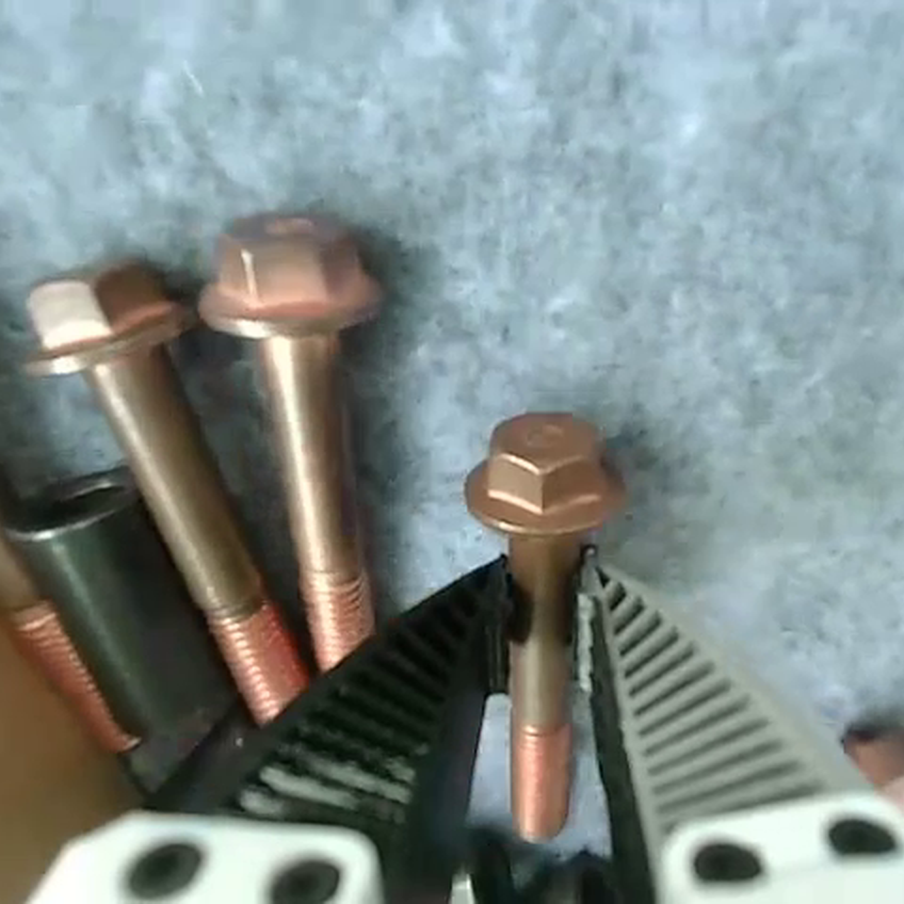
Tip to tip, the dark sleeve measures about 3.8 cm.
Relative to the camera, the dark sleeve sits at a depth of 11.7 cm.
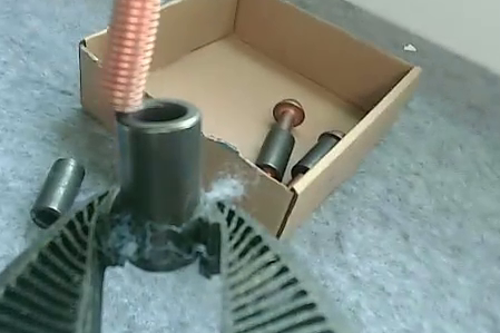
Tip to tip, the loose sleeve @ 58,192 measures about 3.8 cm.
Relative to the camera, the dark sleeve @ 158,157 sits at a depth of 9.7 cm.
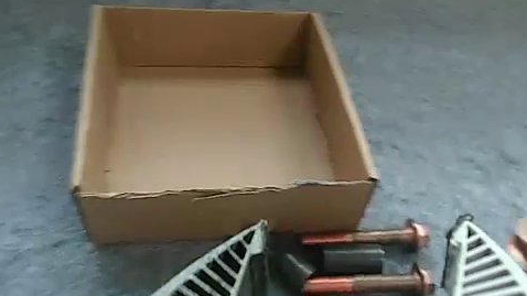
Relative to the camera, the cardboard box sits at a depth of 25.7 cm.
